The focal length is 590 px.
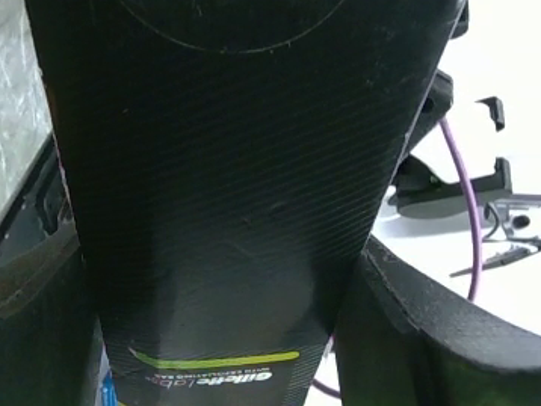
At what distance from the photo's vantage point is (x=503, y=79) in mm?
875

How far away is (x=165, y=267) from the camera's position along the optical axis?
0.370 ft

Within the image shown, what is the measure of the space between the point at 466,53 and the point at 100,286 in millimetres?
825

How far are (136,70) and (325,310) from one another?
0.07 m

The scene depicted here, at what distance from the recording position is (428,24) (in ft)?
0.24

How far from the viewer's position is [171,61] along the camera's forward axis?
76 millimetres

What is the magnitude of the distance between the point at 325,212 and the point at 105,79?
0.04 meters

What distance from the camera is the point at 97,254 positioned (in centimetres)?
10.9

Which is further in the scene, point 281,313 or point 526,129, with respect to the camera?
point 526,129

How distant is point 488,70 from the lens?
0.86m

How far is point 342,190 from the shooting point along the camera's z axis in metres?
0.10

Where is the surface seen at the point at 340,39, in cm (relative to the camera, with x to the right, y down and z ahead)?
(0.9, -2.1, 7.5)

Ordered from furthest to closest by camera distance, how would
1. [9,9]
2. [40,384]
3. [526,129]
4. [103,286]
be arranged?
[526,129]
[9,9]
[103,286]
[40,384]

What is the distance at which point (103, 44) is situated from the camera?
0.07m

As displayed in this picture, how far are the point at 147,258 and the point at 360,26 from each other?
0.06 m

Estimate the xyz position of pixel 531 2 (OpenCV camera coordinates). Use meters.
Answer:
(0.352, -0.272, 0.787)

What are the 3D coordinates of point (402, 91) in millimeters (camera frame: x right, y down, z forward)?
(19, -16, 83)

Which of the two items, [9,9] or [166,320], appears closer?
[166,320]

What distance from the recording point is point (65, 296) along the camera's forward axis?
0.10 m

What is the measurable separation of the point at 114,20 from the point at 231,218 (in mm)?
42

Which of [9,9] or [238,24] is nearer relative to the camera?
[238,24]

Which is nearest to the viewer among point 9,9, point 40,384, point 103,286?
point 40,384

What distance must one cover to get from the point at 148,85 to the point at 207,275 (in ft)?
0.16
